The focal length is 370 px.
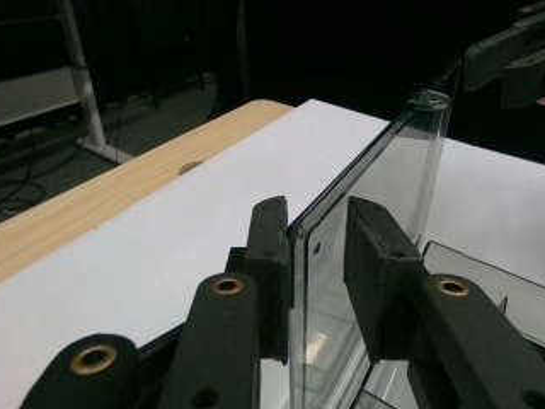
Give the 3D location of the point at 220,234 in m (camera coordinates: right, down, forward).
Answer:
(-0.046, 0.026, 0.329)

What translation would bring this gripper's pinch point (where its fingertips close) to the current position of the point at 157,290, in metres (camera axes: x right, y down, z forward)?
(-0.098, 0.056, 0.163)

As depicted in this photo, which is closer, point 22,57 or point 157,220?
point 157,220

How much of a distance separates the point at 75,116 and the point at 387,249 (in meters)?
2.242

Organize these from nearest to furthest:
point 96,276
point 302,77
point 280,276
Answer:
point 280,276 → point 96,276 → point 302,77

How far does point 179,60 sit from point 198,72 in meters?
0.176

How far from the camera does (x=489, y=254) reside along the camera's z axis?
1.057 feet

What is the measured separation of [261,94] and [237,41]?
20.9 centimetres

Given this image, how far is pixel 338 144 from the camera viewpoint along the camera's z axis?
1.555ft

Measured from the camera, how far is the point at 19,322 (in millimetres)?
250

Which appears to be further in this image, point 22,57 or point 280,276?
point 22,57

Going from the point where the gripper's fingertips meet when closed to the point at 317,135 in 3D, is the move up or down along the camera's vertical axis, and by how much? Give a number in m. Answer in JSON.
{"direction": "up", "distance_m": 0.099}

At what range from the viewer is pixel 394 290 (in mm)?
73

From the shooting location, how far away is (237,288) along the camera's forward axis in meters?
0.068

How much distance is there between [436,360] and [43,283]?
29.4cm

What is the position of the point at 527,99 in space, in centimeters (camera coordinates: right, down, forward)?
(13.4, -5.5, 18.8)

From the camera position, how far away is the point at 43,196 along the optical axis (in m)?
1.500

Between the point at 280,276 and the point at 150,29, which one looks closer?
the point at 280,276

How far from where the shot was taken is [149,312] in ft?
0.854

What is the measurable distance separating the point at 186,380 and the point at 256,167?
377mm

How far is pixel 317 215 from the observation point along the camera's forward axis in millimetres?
94

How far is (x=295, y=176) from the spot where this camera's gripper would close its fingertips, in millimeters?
298

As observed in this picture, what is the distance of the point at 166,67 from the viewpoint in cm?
225.9

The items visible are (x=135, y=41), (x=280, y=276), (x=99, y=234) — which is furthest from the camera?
(x=135, y=41)

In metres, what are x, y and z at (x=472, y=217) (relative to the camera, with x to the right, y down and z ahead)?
(0.202, 0.013, 0.365)

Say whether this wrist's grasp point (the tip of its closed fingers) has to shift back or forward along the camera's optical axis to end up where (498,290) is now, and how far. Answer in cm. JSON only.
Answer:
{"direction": "forward", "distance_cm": 13.6}

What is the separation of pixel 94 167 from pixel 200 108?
75.2cm
